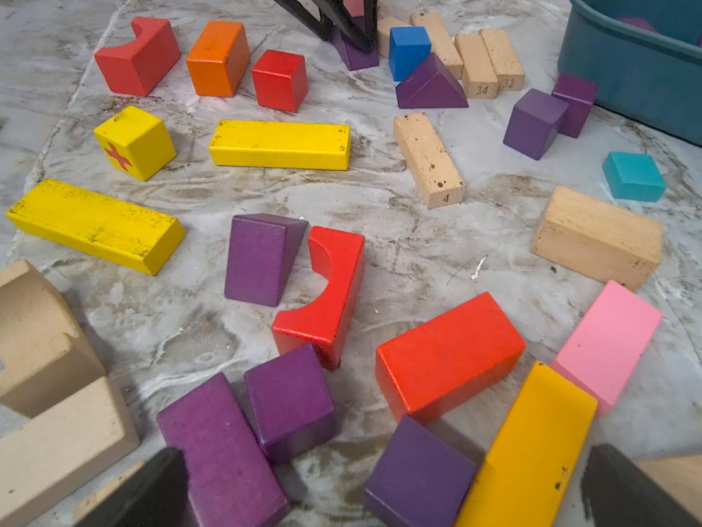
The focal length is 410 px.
- The purple brick located at (x=355, y=54) is where the purple bar located at (x=225, y=466) has to end up. Which way does it move, left or right?
= right
- Which way across the photo must the orange-yellow bar located at (x=518, y=478) be dragged so that it reaches the purple brick located at (x=355, y=54)? Answer right or left.
= left
- If the gripper moves 0.09 metres straight forward, do its fingertips overshoot the position level with the purple bar located at (x=225, y=466)?
= yes
- Up or down in the image: which way must the purple brick located at (x=355, y=54) move to reach the purple bar located at (x=225, y=466)?
= down
- If the purple brick located at (x=355, y=54) were slid to the orange-yellow bar located at (x=518, y=478), which way would it move in the image, down or up?
= down
- Would you say the purple bar located at (x=225, y=466) is closer to the viewer than the purple brick located at (x=355, y=54), or farther from the viewer?
= closer
- Relative to the orange-yellow bar located at (x=518, y=478), is the purple brick located at (x=355, y=54) closer to or farther from the camera?
= farther
